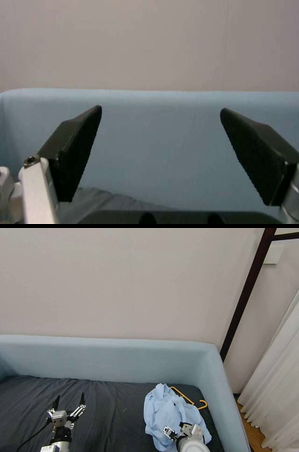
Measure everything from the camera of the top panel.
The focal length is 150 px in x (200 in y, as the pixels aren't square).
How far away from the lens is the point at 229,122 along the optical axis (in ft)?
0.37
